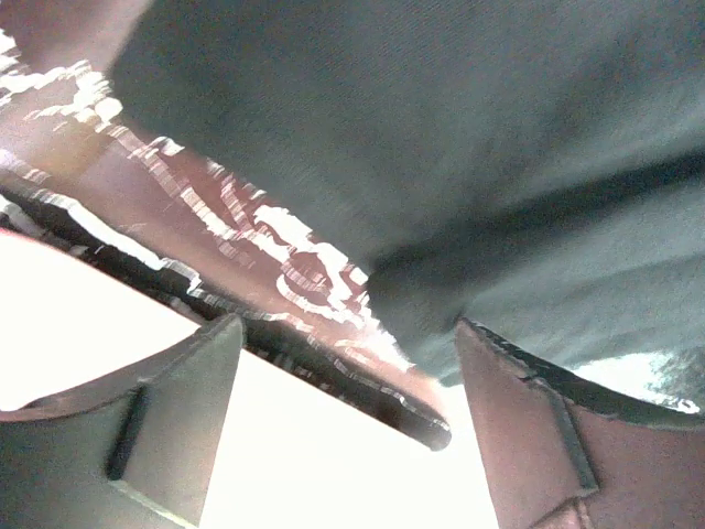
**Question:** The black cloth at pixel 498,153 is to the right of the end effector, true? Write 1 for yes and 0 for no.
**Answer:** 1

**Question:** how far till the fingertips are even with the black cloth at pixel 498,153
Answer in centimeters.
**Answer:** 2.4 centimeters

